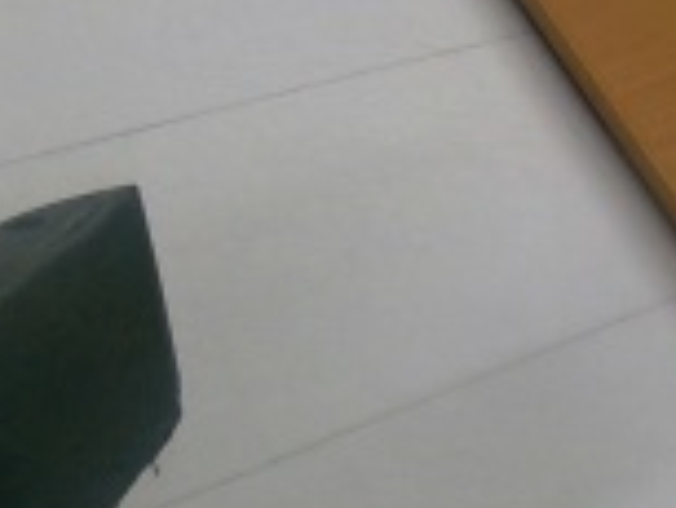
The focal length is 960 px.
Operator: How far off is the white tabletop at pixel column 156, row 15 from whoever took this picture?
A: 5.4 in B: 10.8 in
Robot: B
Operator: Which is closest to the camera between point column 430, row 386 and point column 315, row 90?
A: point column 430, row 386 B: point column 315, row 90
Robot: A
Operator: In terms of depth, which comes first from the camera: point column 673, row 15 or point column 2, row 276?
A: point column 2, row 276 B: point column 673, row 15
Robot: A
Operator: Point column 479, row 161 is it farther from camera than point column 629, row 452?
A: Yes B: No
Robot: A
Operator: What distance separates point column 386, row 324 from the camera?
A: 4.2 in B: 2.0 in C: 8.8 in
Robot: C
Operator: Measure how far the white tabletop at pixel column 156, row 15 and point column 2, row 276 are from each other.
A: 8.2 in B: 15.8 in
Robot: A
